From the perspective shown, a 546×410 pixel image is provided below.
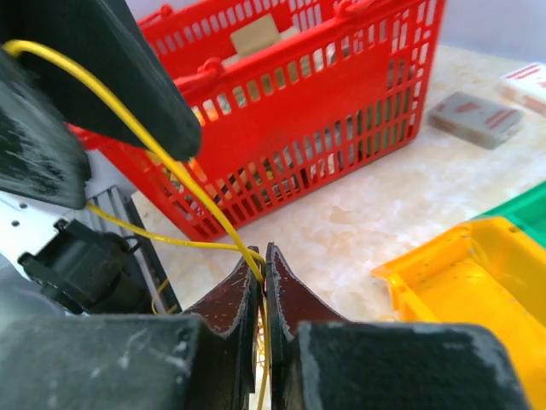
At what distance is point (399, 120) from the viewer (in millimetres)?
466

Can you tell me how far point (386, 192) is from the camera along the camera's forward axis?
1.540 feet

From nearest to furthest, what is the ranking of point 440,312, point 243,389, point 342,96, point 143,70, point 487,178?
point 243,389 → point 143,70 → point 440,312 → point 342,96 → point 487,178

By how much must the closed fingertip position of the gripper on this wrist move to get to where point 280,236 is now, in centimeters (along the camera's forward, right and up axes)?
(31.9, 1.4, -1.9)

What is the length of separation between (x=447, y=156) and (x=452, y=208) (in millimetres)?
102

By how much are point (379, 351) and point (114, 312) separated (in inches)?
16.77

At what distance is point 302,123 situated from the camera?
40.3cm

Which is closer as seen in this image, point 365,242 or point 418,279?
point 418,279

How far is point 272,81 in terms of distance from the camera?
348 millimetres

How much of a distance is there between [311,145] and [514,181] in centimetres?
26.3

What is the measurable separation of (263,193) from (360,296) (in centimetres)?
18.9

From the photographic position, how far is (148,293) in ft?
1.474

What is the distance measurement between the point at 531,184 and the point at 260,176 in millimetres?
342

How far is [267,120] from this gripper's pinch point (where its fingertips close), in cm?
26.0

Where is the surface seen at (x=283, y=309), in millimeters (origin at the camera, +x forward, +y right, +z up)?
(81, 3, -25)

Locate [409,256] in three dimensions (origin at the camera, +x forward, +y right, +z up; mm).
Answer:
(347, 142, -51)

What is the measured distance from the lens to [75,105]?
0.127 metres

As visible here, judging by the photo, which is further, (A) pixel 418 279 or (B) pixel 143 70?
(A) pixel 418 279

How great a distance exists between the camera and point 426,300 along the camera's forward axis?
13.76 inches

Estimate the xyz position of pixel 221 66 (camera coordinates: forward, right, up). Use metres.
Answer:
(0.308, -0.048, 0.131)

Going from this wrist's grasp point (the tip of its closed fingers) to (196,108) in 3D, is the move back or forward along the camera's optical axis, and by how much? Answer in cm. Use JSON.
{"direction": "forward", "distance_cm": 19.3}

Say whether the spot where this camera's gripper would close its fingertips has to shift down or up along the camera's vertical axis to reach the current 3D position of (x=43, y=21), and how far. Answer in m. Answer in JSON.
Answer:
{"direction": "up", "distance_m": 0.083}

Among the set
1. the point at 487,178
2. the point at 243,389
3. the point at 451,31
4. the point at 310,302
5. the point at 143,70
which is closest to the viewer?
the point at 243,389

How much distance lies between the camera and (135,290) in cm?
41.8

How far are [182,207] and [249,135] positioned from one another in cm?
12.7

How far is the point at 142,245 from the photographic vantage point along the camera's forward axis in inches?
21.00
